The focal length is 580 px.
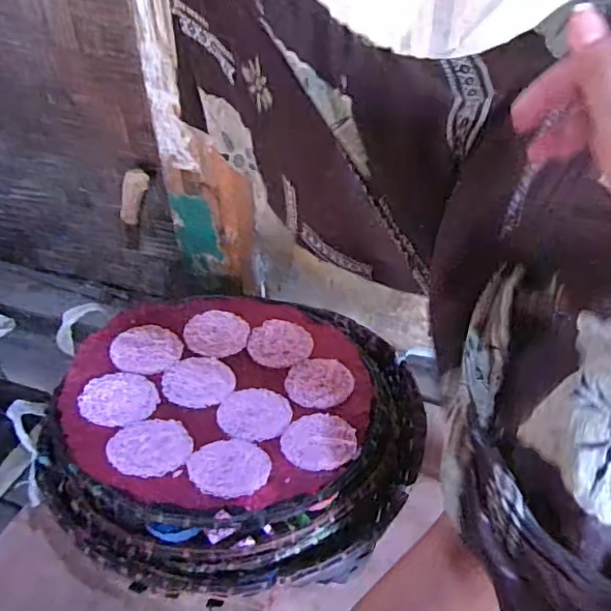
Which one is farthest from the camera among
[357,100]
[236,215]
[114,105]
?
[114,105]

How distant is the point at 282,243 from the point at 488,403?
624 mm

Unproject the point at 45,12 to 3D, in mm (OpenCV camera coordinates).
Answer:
(-356, -400, 923)

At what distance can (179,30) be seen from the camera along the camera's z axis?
2.293 ft

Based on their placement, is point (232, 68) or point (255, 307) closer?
point (232, 68)

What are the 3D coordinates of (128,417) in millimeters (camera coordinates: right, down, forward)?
(-189, 125, 653)

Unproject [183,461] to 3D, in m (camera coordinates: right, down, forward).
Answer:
(-0.122, 0.160, 0.600)

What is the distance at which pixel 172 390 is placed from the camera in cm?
69.0

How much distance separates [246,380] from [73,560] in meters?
0.28

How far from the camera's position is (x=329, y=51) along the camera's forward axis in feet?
1.70

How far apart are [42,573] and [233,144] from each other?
543mm

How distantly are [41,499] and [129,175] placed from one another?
540 millimetres

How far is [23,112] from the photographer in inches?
42.64

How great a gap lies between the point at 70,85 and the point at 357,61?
621 mm

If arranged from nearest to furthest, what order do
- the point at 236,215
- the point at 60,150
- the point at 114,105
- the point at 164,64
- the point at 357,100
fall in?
the point at 357,100, the point at 164,64, the point at 236,215, the point at 114,105, the point at 60,150

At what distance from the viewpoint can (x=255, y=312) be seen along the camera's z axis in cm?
81.7

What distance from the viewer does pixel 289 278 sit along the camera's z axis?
100.1 cm

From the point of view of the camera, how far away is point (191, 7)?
0.68m

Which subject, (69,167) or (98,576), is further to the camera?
(69,167)

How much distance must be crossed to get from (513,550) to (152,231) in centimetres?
93.3

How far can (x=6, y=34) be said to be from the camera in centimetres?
98.6

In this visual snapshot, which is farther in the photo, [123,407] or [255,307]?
[255,307]

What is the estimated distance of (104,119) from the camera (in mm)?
994
